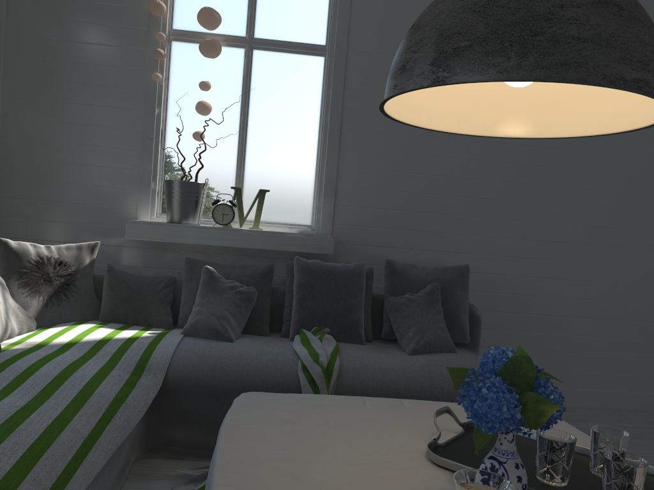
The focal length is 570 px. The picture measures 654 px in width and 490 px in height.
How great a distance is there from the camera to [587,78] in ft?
3.14

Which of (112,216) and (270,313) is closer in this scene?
(270,313)

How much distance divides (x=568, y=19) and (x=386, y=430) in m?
1.20

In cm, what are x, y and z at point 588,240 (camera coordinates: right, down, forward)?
(211, -12, 456)

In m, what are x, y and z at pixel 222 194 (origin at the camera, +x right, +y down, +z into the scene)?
(-0.81, -0.47, 4.39)

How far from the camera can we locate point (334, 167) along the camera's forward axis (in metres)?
4.36

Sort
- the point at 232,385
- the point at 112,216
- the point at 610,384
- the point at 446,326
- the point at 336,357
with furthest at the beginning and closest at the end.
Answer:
the point at 610,384 → the point at 112,216 → the point at 446,326 → the point at 336,357 → the point at 232,385

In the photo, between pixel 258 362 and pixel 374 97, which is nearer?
pixel 258 362

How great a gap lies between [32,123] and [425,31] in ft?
12.9

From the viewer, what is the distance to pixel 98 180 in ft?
13.9

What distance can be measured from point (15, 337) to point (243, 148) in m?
2.06

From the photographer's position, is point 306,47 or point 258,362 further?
point 306,47

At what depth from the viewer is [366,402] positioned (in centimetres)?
199

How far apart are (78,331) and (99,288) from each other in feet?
1.96

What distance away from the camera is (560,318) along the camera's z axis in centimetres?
459

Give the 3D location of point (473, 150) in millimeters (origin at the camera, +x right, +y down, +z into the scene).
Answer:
(1150, -820, 4445)

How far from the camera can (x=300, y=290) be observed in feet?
12.4

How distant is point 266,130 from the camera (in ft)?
14.4

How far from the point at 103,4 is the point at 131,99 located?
0.71 metres

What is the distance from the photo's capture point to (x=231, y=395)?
302 centimetres

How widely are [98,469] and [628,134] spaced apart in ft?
14.5

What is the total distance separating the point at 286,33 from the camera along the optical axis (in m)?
4.35

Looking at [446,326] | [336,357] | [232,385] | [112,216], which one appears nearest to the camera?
[232,385]
